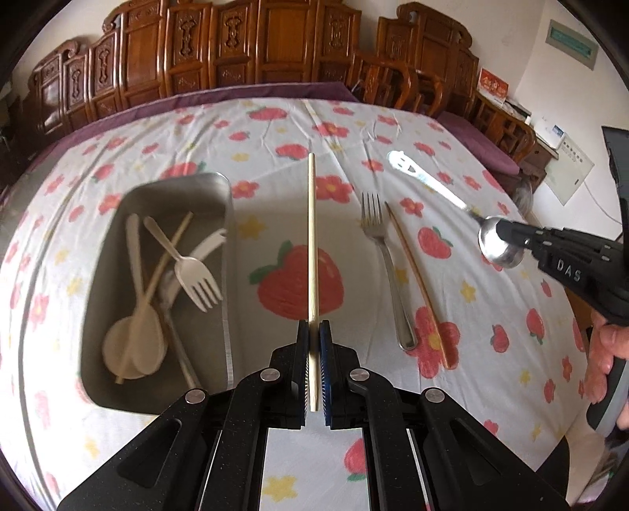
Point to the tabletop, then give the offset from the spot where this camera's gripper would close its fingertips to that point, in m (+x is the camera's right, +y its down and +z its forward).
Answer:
(393, 130), offset (0.170, -0.329, 0.309)

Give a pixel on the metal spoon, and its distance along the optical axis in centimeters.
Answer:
(499, 242), 16.6 centimeters

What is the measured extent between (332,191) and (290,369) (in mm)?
252

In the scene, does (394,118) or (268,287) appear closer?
(268,287)

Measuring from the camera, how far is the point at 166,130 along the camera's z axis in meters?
0.356

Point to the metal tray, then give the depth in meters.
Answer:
(227, 220), 0.179 meters

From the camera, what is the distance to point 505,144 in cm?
86.6

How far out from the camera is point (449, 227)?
29.0 cm

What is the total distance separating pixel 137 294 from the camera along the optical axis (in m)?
0.166

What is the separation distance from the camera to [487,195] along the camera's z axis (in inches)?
14.33

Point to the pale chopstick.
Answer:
(311,236)

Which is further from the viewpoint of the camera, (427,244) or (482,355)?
(427,244)

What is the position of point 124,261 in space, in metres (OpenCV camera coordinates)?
(-0.185, -0.006, 0.184)

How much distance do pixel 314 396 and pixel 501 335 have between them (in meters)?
0.239

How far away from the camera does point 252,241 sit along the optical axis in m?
0.236

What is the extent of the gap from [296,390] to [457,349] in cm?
19.9

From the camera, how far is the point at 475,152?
715mm

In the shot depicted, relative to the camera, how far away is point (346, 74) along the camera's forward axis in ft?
2.932

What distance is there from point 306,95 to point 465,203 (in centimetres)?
77.3

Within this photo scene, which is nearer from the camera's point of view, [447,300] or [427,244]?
[447,300]

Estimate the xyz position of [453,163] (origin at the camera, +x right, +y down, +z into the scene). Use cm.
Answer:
(28.9, -21.6, 40.8)
